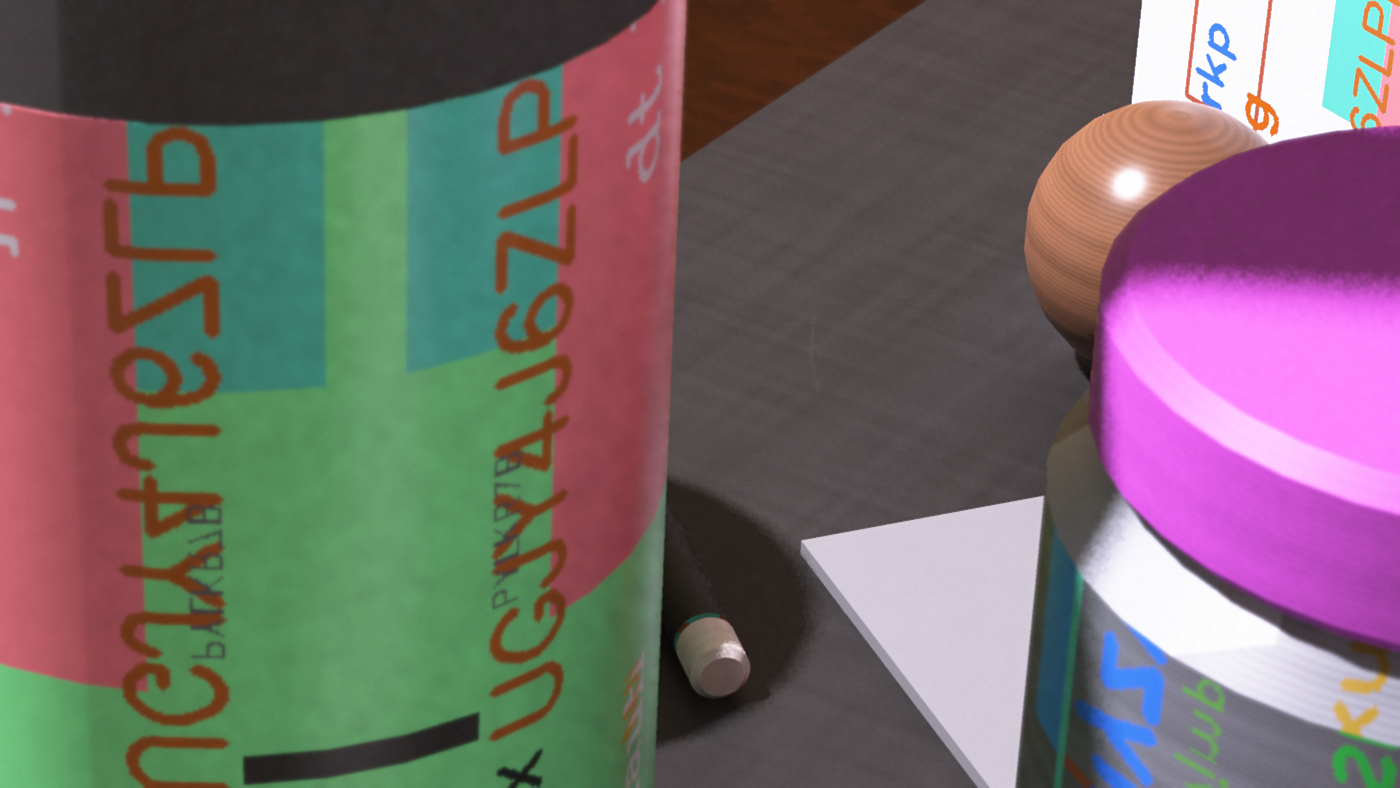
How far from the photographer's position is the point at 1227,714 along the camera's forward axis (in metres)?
0.303

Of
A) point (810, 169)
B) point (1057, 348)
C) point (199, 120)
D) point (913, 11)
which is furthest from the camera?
point (913, 11)

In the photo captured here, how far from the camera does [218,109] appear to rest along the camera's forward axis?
0.965 ft

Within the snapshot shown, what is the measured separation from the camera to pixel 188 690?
12.61 inches

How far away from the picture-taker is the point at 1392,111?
58.4 cm

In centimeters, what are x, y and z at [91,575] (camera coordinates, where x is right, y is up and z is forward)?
(-4.8, -1.4, 31.6)

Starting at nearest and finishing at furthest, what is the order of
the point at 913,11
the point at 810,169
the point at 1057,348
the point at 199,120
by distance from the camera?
the point at 199,120 < the point at 1057,348 < the point at 810,169 < the point at 913,11

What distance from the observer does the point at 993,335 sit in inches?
22.74

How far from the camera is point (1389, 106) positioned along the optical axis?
584mm

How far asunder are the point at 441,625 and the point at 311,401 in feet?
0.085

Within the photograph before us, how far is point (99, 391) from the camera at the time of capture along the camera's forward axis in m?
0.307

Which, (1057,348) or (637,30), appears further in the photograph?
(1057,348)

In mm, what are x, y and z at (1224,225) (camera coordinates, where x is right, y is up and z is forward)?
(43, 14, 324)

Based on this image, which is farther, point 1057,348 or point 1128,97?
point 1128,97

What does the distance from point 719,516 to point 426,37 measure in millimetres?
241

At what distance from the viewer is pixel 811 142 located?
0.629 m

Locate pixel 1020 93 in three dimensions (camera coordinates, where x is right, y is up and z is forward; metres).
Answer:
(0.052, 0.049, 0.647)

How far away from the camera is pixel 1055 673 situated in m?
0.323

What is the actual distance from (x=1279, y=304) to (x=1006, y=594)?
8.06 inches

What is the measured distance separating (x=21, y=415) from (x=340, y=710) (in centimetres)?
3.6

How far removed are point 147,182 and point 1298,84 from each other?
1.090 feet

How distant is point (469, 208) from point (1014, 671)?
0.208 meters
